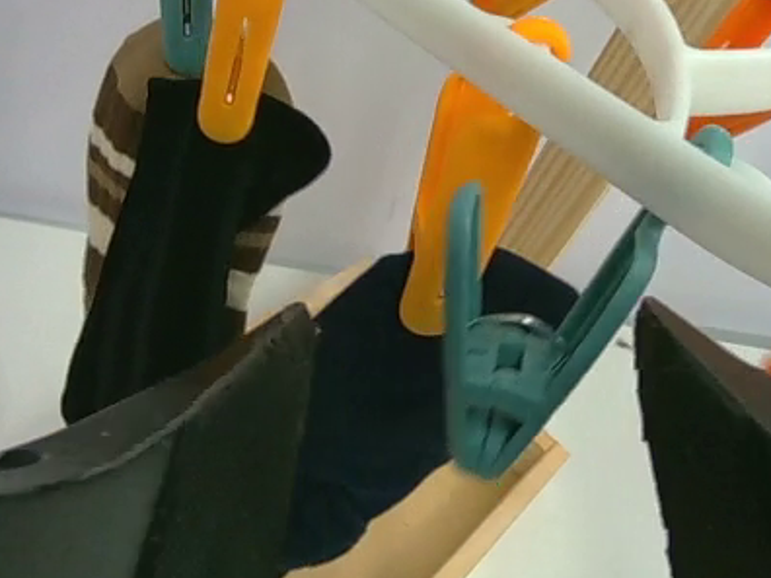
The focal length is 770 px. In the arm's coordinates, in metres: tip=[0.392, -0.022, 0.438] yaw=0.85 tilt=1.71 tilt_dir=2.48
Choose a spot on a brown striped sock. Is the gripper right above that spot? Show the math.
Brown striped sock: pixel (139, 61)
Where the gripper would land: (467, 315)
Gap right in the picture ~ -0.092 m
Gap up in the picture ~ 0.103 m
Picture right, in the arm's axes = (cos(yaw), sin(yaw)) = (cos(0.85), sin(0.85)) = (0.660, 0.751)
Picture up, in the arm's axes = (-sin(yaw), cos(yaw)) = (-0.751, 0.660)
Move = gap right * picture right + gap up * picture up = -0.092 * (0.660, 0.751) + 0.103 * (-0.751, 0.660) = (-0.138, -0.001) m
New position = tip + move = (0.392, -0.022) + (-0.138, -0.001) = (0.254, -0.023) m
Length of the move = sqrt((-0.138)**2 + (-0.001)**2) = 0.138 m
Lined up (within 0.02 m)? 0.138 >= 0.02, so no
